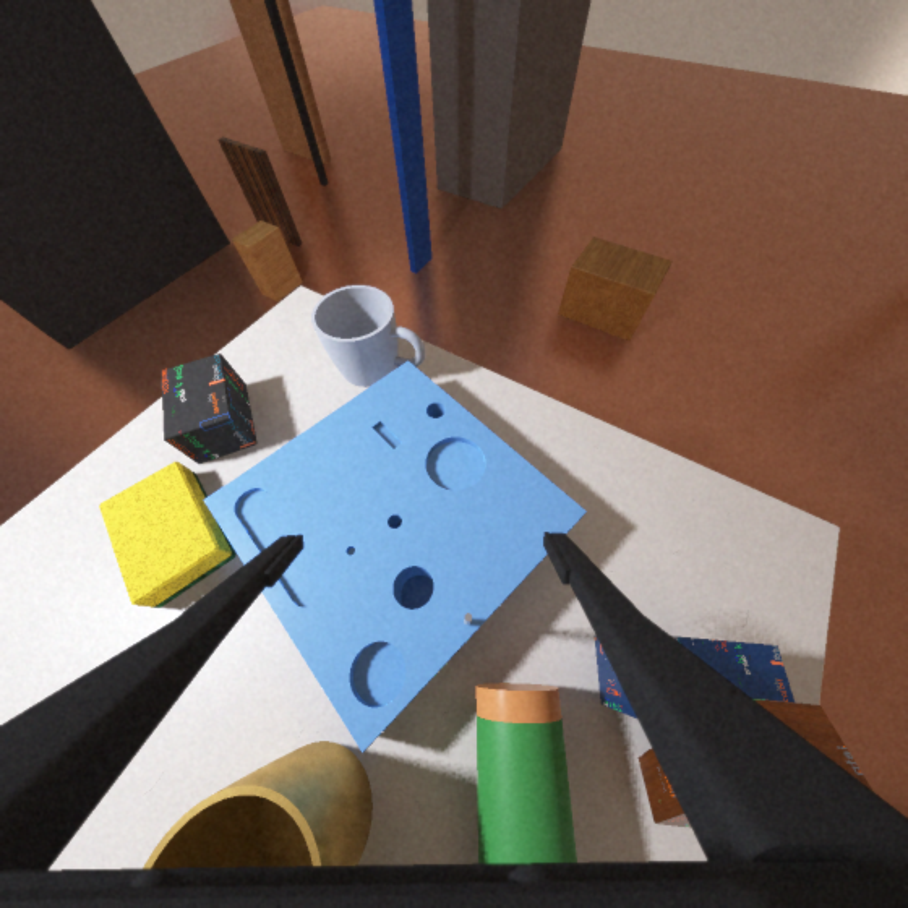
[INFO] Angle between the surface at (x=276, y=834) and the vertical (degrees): 90
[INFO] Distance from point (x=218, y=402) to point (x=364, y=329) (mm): 162
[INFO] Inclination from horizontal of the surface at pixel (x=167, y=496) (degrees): 0
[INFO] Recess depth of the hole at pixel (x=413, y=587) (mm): 36
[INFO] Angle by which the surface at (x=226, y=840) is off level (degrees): 88
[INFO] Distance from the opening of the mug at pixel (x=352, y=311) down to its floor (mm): 69
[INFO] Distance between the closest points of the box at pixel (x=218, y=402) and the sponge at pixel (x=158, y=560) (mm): 8
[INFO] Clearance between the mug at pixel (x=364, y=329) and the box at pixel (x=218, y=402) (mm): 93
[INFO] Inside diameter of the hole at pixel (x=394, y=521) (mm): 11
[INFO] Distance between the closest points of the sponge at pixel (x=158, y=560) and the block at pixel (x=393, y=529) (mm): 10
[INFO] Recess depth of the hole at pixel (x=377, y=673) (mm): 9
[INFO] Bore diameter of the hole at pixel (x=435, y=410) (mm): 17
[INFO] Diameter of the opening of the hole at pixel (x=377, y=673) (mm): 35
